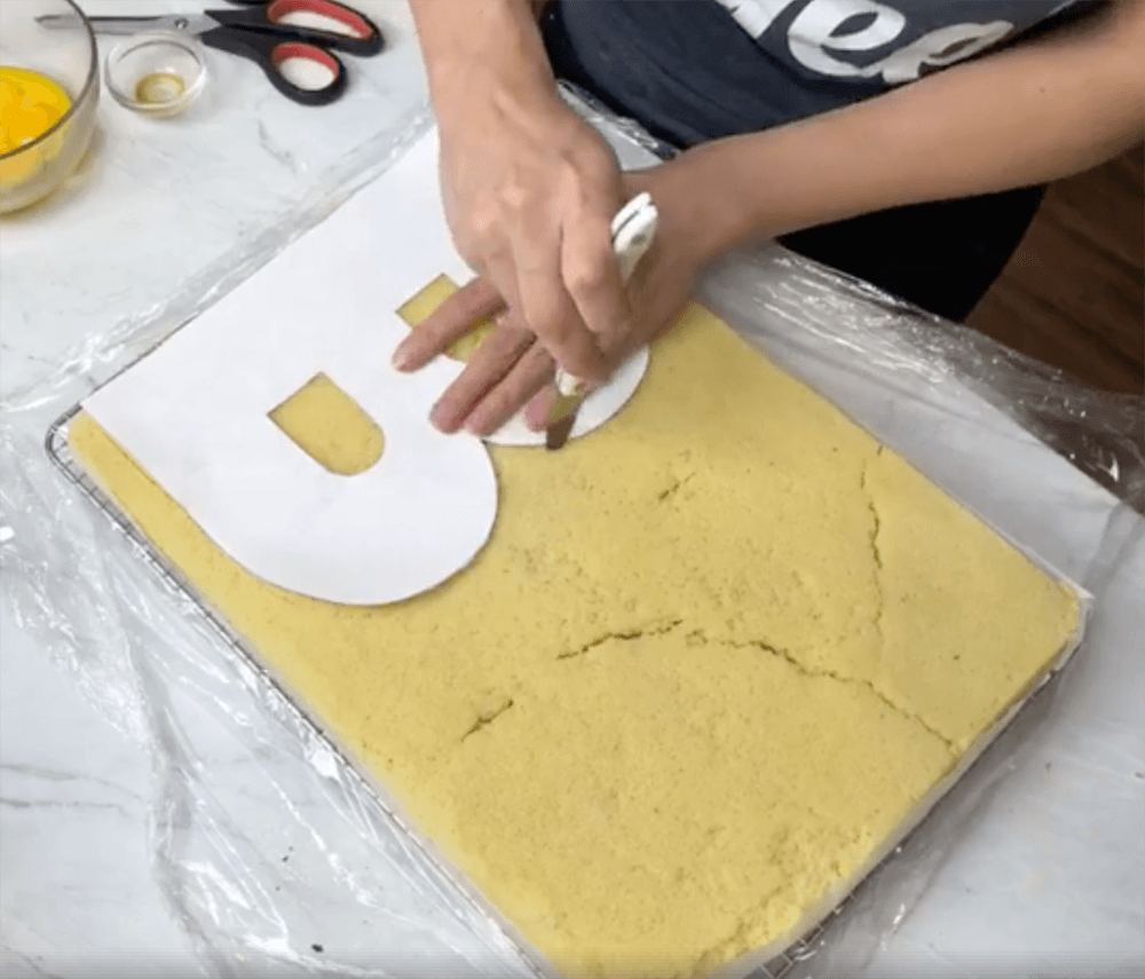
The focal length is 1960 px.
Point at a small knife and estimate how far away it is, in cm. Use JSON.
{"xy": [628, 255], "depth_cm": 105.3}
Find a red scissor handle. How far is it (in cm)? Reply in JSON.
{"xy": [276, 60], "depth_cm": 125.8}
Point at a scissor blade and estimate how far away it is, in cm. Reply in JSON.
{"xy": [129, 23], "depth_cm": 124.3}
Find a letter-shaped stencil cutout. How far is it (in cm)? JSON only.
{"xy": [340, 344], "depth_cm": 113.9}
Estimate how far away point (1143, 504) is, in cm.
120.3
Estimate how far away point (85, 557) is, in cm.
111.6
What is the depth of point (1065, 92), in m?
1.165
